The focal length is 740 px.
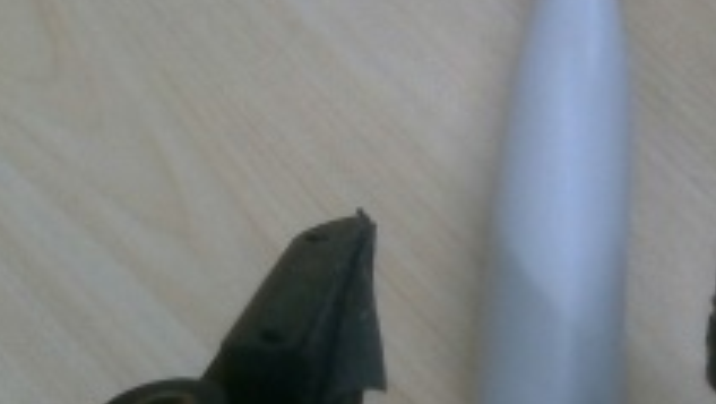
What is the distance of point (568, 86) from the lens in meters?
0.13

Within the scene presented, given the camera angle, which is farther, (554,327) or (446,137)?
(446,137)

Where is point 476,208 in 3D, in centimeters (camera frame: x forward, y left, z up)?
(14.7, -2.4, -0.1)

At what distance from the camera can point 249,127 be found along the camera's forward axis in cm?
15.8

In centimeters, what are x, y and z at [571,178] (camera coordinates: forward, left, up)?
(12.9, -3.8, 0.4)

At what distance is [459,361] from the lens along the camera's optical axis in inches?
5.55

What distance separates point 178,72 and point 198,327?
0.176ft

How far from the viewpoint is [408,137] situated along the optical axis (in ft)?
0.50

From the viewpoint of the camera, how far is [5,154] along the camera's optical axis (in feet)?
0.54

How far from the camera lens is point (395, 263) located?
147mm

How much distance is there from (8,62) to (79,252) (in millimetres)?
45

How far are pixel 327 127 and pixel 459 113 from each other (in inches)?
1.08

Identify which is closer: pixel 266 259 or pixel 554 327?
pixel 554 327

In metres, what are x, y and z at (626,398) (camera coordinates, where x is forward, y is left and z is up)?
(0.134, -0.051, -0.038)

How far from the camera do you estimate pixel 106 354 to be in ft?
0.50

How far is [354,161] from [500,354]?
51 mm

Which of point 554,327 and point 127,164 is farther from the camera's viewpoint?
point 127,164

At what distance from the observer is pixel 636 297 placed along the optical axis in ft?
0.45

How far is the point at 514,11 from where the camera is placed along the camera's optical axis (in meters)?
0.15

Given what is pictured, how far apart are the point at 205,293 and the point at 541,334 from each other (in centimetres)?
6.8

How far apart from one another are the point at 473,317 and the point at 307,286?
0.224 ft
